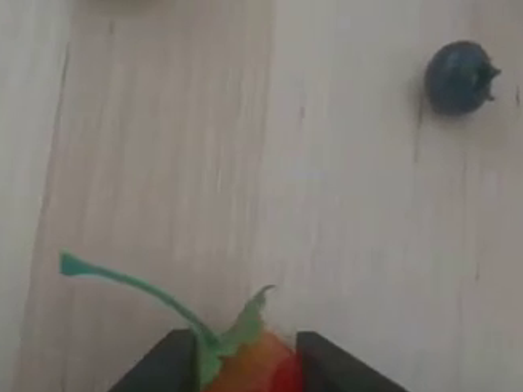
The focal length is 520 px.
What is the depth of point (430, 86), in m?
0.113
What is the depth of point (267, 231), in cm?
10.9
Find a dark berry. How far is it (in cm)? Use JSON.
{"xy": [461, 76], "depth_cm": 10.8}
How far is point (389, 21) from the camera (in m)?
0.118
